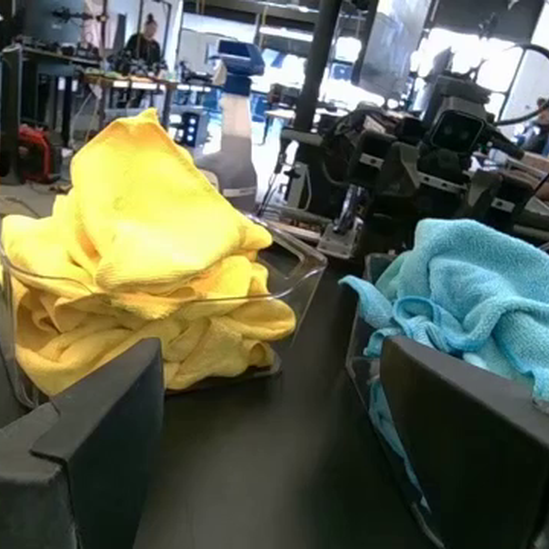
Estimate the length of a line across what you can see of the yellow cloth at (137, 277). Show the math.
Physical span: about 19.1 cm
Edge pixels: (95, 137), (171, 388)
Span in pixels = sqrt((171 - 95)^2 + (388 - 137)^2) = 262 px
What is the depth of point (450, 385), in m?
0.078
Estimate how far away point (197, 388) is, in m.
0.397
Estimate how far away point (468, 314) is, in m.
0.303
